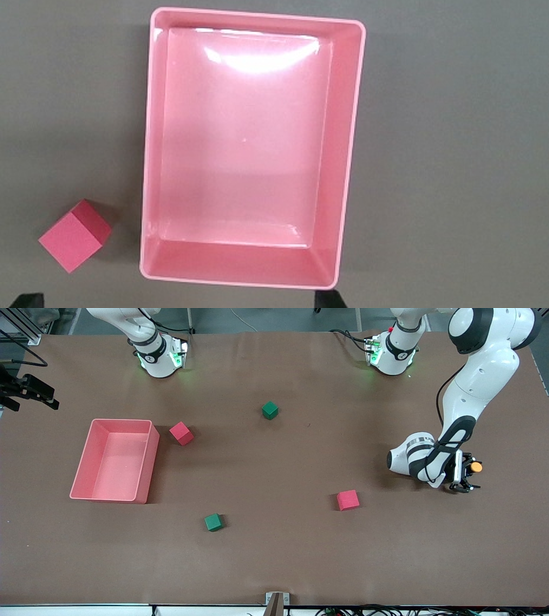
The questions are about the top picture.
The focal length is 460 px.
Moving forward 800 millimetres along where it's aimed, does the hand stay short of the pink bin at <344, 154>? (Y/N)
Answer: N.
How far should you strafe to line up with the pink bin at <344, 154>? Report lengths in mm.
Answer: That's 174 millimetres to the right.
